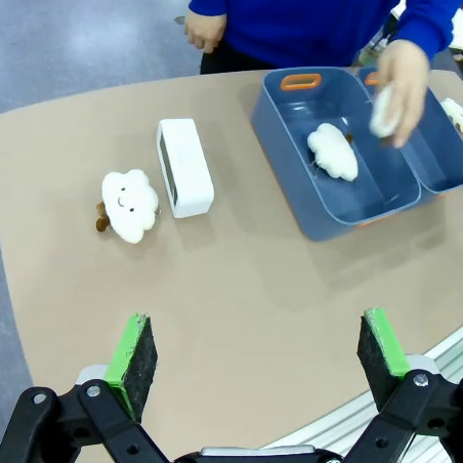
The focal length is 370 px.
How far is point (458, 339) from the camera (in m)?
0.765
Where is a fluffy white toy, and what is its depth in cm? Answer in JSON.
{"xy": [330, 145], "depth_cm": 59.1}
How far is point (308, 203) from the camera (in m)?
0.525
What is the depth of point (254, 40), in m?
0.705
